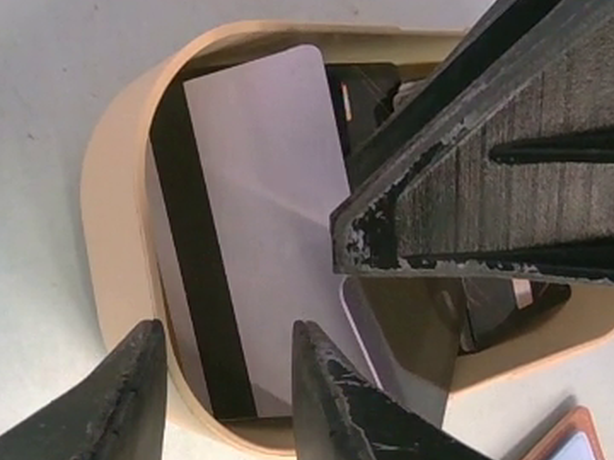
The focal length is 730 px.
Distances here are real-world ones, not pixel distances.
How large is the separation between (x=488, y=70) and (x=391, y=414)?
0.069m

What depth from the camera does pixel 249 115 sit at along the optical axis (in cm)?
18.5

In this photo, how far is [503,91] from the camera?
0.130 meters

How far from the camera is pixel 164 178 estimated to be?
177mm

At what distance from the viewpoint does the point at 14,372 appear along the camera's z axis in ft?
0.559

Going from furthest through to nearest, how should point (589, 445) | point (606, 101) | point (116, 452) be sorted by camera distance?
point (589, 445)
point (606, 101)
point (116, 452)

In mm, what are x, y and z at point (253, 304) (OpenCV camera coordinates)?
(-13, 18, 176)

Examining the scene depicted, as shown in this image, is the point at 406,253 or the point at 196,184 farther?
the point at 196,184

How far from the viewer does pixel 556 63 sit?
5.06 inches

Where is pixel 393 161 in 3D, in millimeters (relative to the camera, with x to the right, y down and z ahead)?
(16, -13, 139)

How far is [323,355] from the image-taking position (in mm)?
120

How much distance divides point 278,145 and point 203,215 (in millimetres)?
26

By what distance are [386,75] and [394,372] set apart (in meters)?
0.089

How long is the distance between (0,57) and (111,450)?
0.126 m

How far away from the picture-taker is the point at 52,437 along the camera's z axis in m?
0.084

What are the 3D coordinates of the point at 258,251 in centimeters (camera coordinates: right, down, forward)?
(-1.2, 0.5, 17.8)

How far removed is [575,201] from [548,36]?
3.0 cm

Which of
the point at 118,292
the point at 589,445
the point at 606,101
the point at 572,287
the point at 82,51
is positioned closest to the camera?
the point at 606,101

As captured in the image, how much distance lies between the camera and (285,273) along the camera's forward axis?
0.583 ft

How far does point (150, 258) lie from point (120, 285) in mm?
14

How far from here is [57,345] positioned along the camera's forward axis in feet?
0.582

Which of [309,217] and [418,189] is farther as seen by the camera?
[309,217]

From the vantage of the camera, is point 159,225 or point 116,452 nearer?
point 116,452
